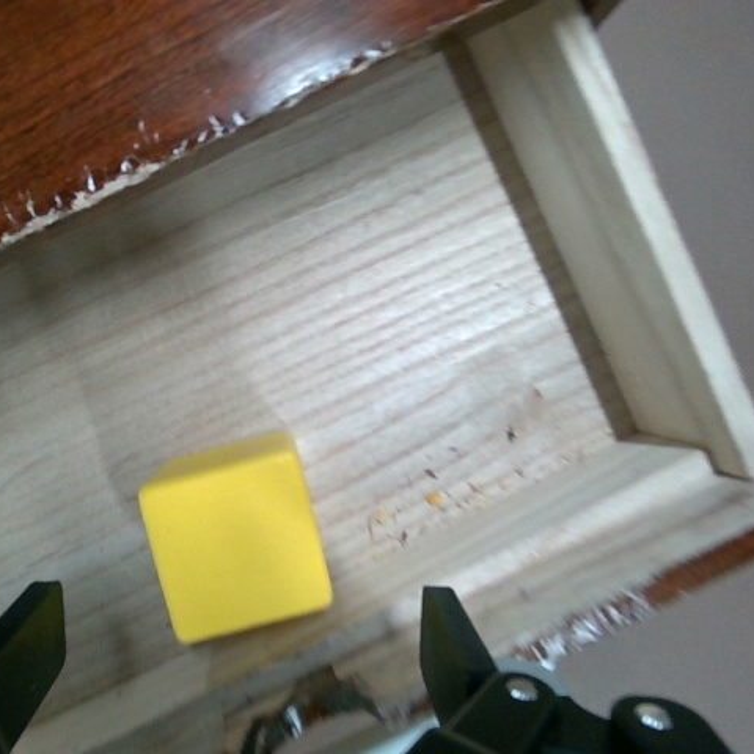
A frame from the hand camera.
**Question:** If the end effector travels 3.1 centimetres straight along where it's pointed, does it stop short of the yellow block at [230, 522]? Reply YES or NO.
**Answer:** NO

